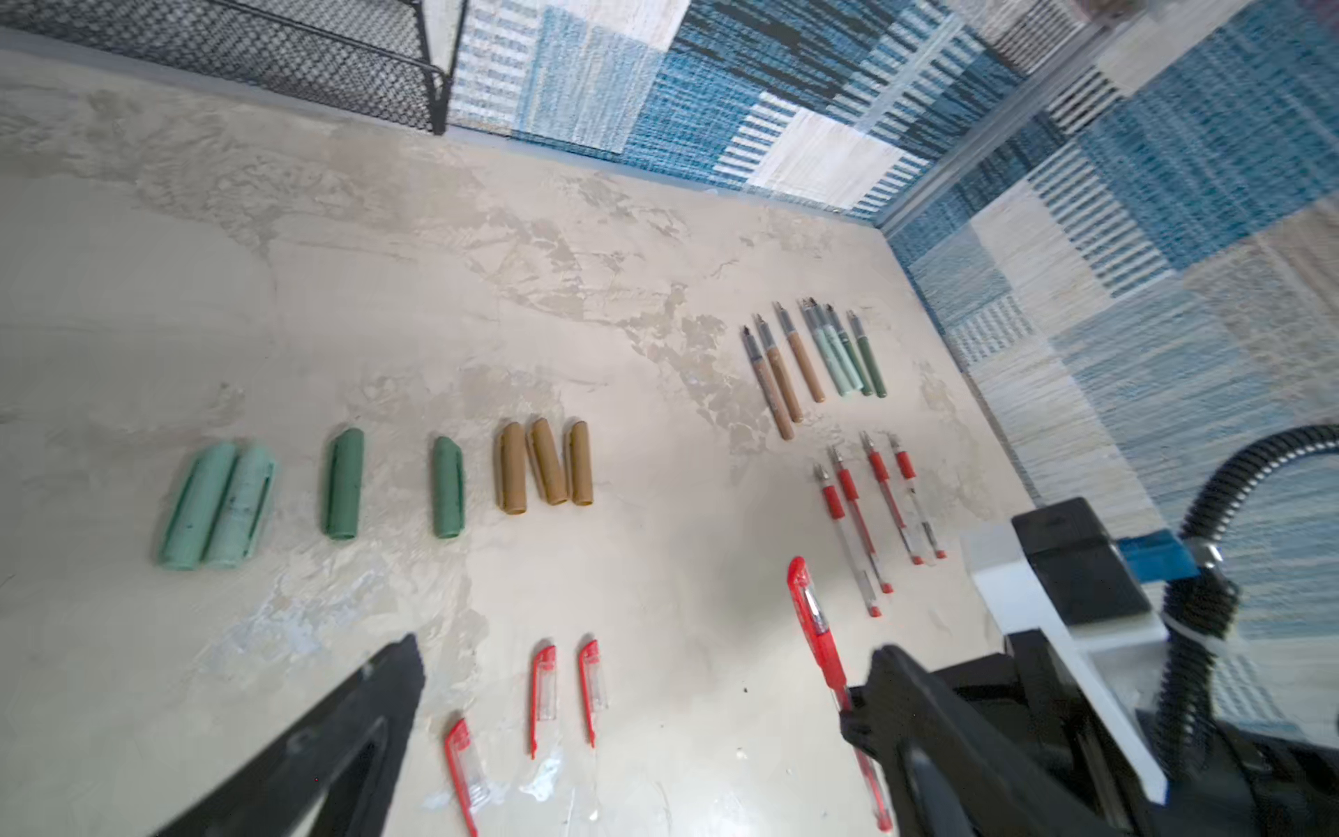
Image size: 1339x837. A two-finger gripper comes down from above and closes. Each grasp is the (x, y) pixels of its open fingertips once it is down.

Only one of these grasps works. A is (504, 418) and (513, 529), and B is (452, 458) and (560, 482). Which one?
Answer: A

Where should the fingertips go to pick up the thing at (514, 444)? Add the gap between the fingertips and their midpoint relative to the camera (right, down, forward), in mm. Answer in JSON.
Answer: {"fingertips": [[506, 528], [540, 413]], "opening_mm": 83, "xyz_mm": [-82, 40, 324]}

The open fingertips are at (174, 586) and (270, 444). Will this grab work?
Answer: Yes

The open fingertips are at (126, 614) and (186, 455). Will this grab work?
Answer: No

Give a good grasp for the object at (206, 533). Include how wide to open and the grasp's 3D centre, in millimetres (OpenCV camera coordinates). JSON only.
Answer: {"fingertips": [[215, 422], [232, 601]], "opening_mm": 90, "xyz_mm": [-212, 49, 238]}

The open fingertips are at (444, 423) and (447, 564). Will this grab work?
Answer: Yes

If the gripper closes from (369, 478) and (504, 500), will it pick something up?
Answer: No

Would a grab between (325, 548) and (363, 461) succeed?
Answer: No

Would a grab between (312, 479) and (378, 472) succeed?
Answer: Yes

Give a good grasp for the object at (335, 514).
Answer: [[305, 488], [383, 483]]

